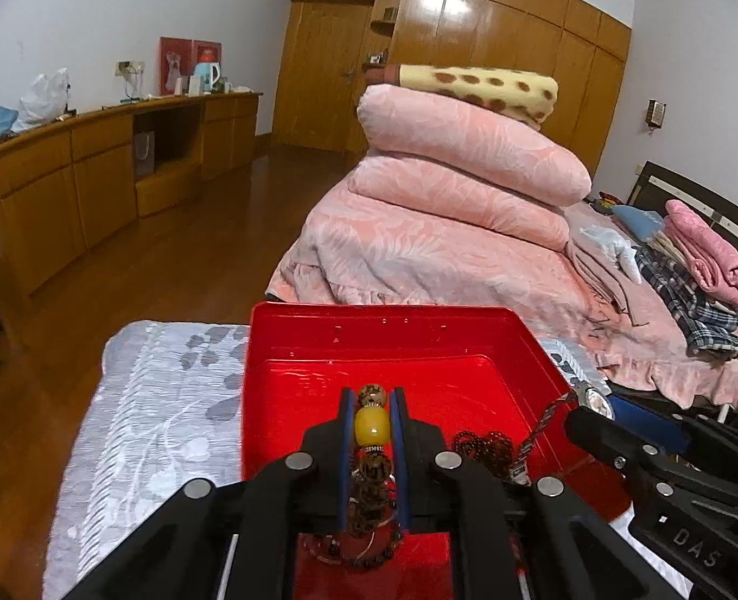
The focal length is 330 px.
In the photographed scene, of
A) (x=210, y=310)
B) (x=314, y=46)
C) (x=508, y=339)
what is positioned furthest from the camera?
(x=314, y=46)

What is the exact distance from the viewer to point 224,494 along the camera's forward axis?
66 mm

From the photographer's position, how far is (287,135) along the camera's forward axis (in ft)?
11.316

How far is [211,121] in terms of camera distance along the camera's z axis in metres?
1.737

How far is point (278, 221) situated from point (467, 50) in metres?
2.391

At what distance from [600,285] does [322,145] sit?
3.414 m

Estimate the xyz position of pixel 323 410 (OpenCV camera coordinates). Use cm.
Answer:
(-3.8, 9.1, 26.4)

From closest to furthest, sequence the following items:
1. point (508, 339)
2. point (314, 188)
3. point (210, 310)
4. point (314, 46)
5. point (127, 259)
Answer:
1. point (508, 339)
2. point (210, 310)
3. point (127, 259)
4. point (314, 188)
5. point (314, 46)

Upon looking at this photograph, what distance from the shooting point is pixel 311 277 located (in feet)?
2.376

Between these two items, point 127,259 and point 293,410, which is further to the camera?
point 127,259

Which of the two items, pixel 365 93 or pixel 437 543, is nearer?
pixel 437 543

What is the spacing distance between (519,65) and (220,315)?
317.3 centimetres

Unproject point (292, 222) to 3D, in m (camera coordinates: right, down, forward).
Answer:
(-0.405, -0.411, 1.715)

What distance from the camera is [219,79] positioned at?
170.7 centimetres

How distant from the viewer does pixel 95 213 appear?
107.6 centimetres

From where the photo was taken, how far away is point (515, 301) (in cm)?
68.4

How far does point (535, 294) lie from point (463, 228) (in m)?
0.254

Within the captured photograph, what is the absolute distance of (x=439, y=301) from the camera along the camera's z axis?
0.710 m

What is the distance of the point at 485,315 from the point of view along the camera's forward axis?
1.028ft

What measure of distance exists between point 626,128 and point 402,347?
3.410 m

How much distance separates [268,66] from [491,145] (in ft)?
10.885

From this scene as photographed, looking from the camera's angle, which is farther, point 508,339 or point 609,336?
point 609,336

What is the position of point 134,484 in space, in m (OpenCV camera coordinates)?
(-0.166, 0.128, 0.165)
